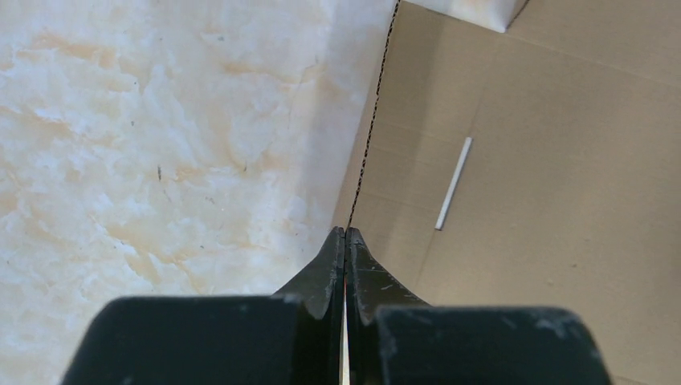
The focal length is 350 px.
Input: Estimate the camera's range to pixel [638, 42]. Report lengths in cm.
Output: Roughly 19.3 centimeters.
Input: For this image, determine the depth of pixel [530, 269]. Report lengths in cm.
Output: Roughly 22.0 centimeters.
Input: Nearer to camera: pixel [356, 232], or pixel [270, 23]?
Output: Pixel [356, 232].
Input: Camera-to-pixel [544, 293] range (cm)?
Output: Roughly 22.2 centimeters.
Input: What's the depth of pixel [591, 227] in this frame (cm)?
Output: Roughly 21.3 centimeters.
Input: How far away from the viewer does pixel [23, 183] sit (cm)?
Output: Roughly 22.5 centimeters.
Input: Distance between pixel [356, 232] and pixel [638, 42] please
Report lengths in cm.
Output: Roughly 19.7 centimeters.
Input: Give the 3D distance separating pixel [23, 183] and pixel [270, 23]. Report lengths in cm.
Output: Roughly 19.3 centimeters.
